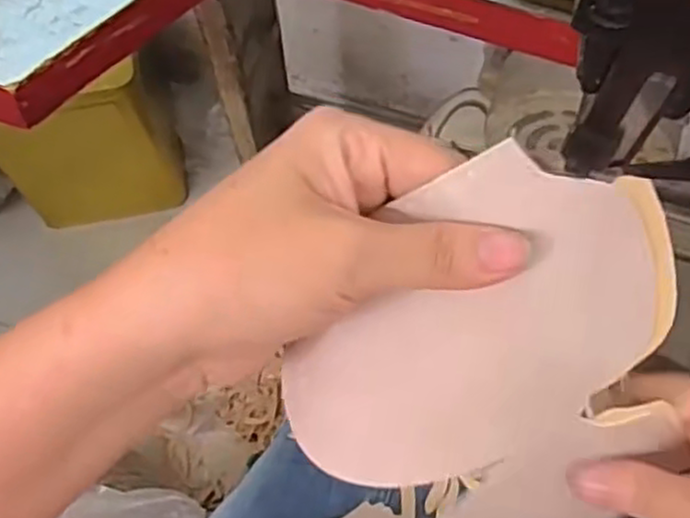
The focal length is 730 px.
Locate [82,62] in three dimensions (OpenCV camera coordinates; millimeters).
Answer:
(-154, -115, 426)

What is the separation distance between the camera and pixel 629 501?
257 millimetres

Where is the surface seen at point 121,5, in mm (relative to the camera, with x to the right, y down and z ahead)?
(-131, -148, 424)

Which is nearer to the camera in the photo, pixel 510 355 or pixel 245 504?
pixel 510 355

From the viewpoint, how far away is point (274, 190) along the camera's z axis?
0.646 ft

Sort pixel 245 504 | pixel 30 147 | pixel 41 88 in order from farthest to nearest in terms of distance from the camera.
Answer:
pixel 30 147 → pixel 245 504 → pixel 41 88

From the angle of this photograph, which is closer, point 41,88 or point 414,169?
point 414,169

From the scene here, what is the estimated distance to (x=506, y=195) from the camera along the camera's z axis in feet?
0.674

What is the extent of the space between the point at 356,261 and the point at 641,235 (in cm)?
8.4

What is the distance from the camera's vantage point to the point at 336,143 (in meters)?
0.204

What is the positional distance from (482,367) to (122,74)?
0.809m

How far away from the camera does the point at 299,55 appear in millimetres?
1130

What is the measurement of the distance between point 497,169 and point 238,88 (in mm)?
661

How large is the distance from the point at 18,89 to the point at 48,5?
56 mm

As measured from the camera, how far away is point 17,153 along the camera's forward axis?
100.4 centimetres

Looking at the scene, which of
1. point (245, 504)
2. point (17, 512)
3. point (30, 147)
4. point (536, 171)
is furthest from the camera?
point (30, 147)

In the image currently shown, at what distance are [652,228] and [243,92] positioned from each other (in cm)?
67.8

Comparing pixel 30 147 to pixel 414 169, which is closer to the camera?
pixel 414 169

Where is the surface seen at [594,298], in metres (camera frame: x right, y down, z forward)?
(0.073, 0.011, 0.211)

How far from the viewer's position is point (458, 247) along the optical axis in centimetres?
20.1

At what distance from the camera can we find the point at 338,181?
0.204 meters

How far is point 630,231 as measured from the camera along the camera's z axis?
20.6cm

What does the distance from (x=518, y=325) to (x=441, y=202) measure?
0.042 m
